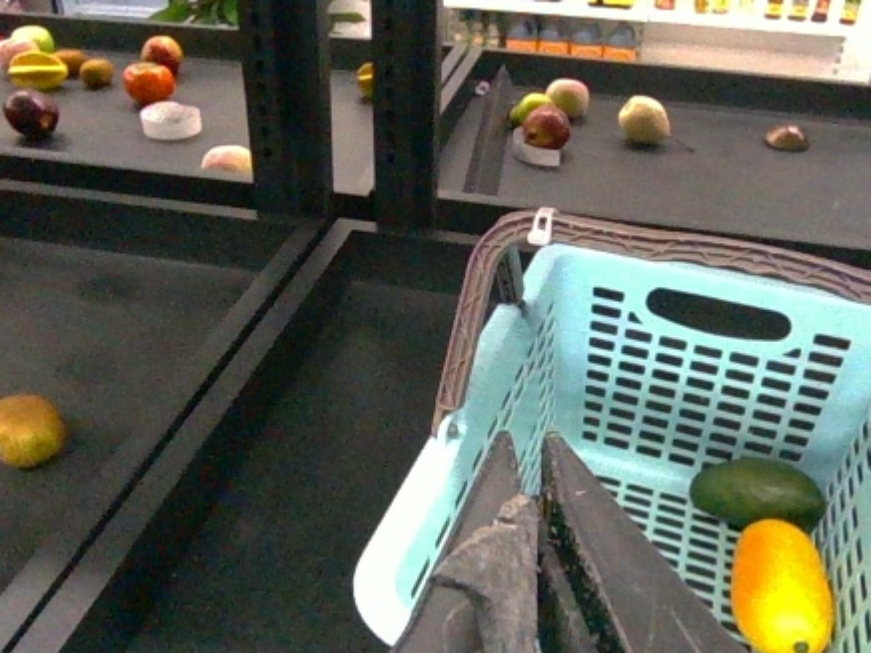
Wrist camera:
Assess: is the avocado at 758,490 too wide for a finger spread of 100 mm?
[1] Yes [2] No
2
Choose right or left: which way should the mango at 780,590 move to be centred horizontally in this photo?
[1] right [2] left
2
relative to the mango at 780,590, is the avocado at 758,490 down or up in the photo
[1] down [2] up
2
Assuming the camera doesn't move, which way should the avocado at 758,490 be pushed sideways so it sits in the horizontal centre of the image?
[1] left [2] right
1
